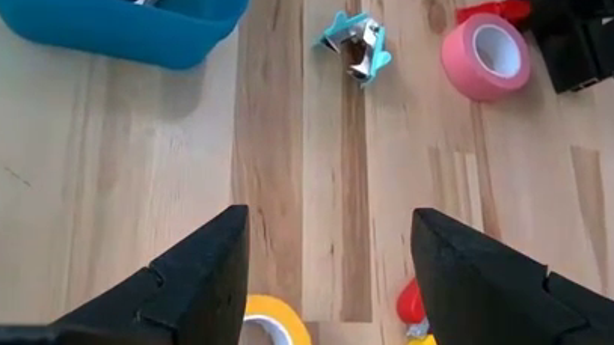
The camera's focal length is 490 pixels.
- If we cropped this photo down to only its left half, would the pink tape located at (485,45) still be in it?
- no
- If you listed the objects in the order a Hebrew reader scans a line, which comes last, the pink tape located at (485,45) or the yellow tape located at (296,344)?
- the yellow tape
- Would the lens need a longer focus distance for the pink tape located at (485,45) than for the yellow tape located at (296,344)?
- yes
